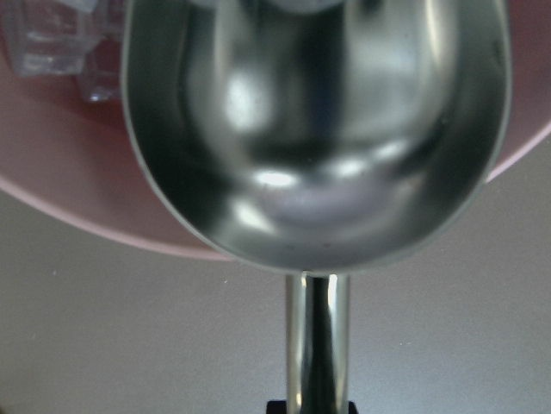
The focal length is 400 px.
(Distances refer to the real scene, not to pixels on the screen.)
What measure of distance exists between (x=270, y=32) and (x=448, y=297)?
203 mm

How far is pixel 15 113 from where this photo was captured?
113 millimetres

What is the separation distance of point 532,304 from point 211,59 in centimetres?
26.1

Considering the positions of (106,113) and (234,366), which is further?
(234,366)

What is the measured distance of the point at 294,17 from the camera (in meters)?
0.10

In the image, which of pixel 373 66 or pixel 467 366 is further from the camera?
pixel 467 366

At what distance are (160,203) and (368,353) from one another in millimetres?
185

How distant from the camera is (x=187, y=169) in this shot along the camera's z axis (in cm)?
9.8

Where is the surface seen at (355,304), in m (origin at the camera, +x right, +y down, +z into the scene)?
(0.046, 0.058, 0.234)

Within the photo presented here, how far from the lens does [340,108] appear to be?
10.6 cm

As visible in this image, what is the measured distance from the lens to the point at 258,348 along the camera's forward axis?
0.759 ft

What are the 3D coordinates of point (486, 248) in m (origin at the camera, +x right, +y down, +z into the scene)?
(0.125, 0.026, 0.237)

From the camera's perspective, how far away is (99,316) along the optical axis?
0.682ft

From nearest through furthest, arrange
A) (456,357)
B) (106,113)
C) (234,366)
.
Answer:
(106,113) < (234,366) < (456,357)

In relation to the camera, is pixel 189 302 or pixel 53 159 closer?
pixel 53 159

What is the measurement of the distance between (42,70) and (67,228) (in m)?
0.09

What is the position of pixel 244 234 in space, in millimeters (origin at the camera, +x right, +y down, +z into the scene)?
(-8, 7, 97)

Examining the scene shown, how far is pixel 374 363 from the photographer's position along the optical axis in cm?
25.0

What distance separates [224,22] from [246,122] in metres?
0.03

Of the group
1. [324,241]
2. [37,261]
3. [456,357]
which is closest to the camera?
[324,241]

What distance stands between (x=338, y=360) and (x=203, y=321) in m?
0.14

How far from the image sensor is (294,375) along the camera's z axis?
0.315 ft

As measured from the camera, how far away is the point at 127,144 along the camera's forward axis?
0.438 feet
